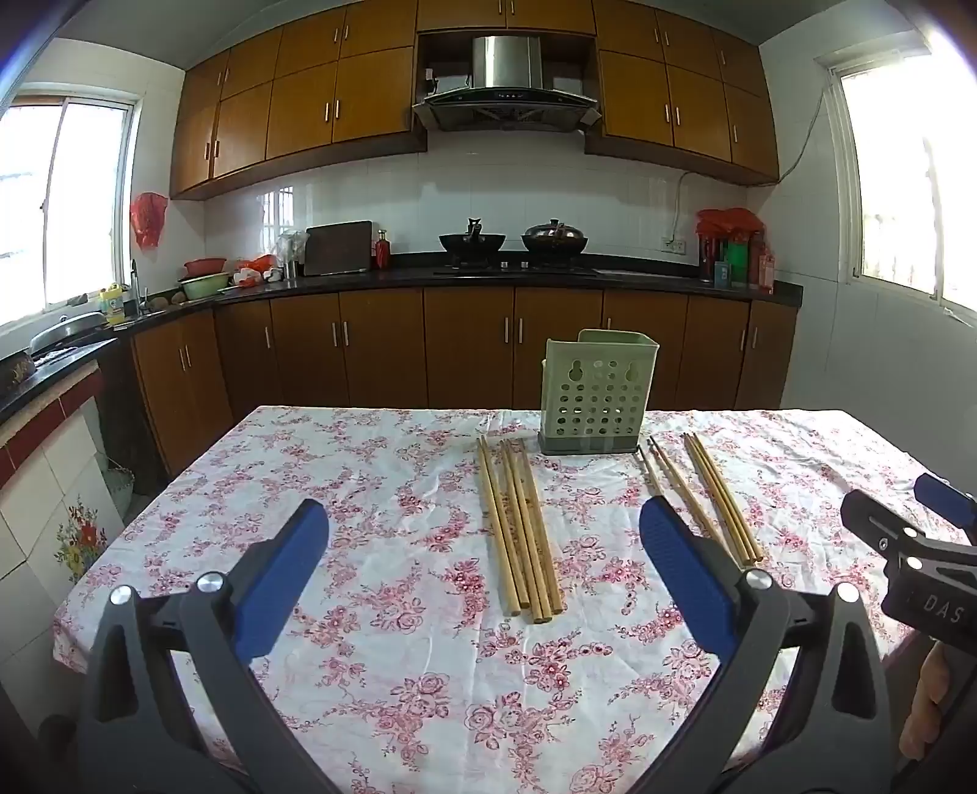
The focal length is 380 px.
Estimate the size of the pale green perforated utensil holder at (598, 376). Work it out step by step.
Real span: about 15.1 cm
Edge pixels: (595, 453), (602, 330)
Apparent span = sqrt((602 - 595)^2 + (453 - 330)^2) = 123 px
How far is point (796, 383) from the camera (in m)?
1.469
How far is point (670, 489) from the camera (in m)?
0.368
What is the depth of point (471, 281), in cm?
144.8
